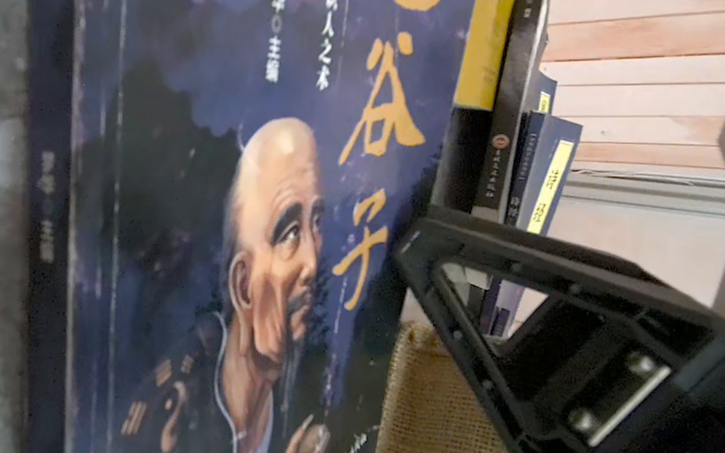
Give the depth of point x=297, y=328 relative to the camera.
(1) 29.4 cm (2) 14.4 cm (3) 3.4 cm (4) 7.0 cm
(2) 14.4 cm
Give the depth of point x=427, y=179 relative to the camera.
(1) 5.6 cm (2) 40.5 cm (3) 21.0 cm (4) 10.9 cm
(3) 21.0 cm
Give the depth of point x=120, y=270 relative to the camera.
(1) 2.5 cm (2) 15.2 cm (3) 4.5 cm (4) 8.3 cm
(4) 8.3 cm
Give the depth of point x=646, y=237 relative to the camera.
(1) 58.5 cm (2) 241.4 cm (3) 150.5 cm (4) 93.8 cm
(4) 93.8 cm
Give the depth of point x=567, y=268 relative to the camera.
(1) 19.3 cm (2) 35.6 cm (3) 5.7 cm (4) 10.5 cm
(1) 19.3 cm
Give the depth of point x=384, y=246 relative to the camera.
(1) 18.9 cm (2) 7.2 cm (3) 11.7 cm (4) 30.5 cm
(1) 18.9 cm
